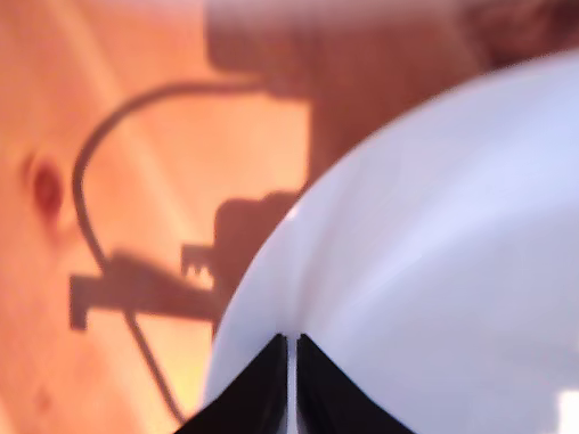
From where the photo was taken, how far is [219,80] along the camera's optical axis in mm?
148

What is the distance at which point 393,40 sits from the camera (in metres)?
0.14

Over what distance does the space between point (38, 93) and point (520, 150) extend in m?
0.14

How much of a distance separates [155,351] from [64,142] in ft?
0.23

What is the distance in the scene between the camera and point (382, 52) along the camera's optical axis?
0.14 m

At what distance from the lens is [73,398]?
169 millimetres

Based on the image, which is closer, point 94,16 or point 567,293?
point 567,293

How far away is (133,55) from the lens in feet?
0.51

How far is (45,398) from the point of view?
17.2 cm

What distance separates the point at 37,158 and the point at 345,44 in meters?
0.10

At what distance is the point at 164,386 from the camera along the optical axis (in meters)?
0.16

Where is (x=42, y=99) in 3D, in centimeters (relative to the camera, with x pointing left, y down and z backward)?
(7.8, -3.7, -16.5)

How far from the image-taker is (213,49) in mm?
148

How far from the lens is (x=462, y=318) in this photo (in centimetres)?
14.5

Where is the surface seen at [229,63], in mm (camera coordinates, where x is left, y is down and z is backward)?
(17, -43, -147)

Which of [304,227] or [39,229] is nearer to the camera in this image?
[304,227]

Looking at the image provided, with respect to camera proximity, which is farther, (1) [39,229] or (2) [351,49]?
(1) [39,229]

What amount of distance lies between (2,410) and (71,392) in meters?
0.03

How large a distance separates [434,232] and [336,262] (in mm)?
28

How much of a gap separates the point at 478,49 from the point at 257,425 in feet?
0.34

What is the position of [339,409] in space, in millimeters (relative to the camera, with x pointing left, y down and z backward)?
(-9, 34, -90)
